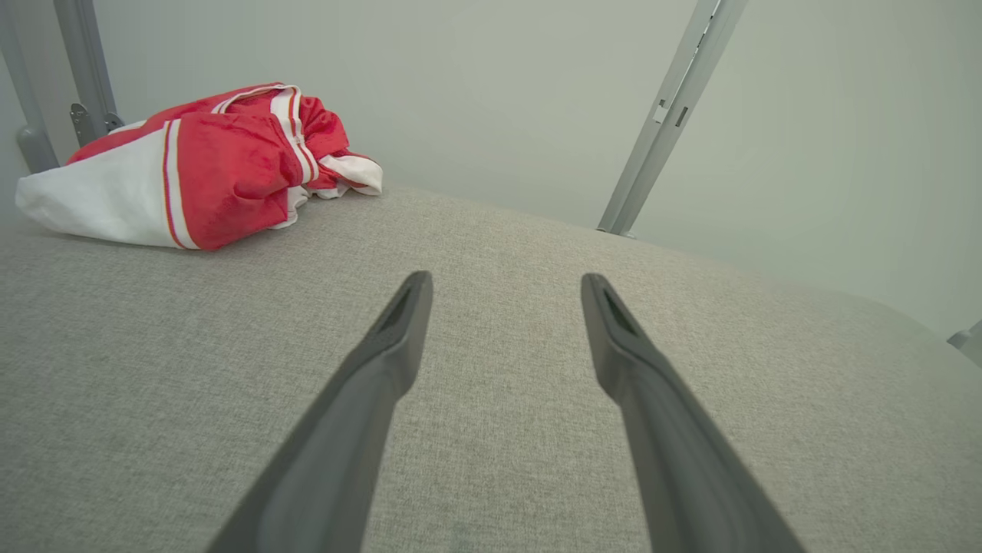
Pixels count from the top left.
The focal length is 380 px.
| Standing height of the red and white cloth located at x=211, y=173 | 8.5 centimeters. |
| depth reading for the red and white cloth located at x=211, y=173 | 23.6 centimeters. |
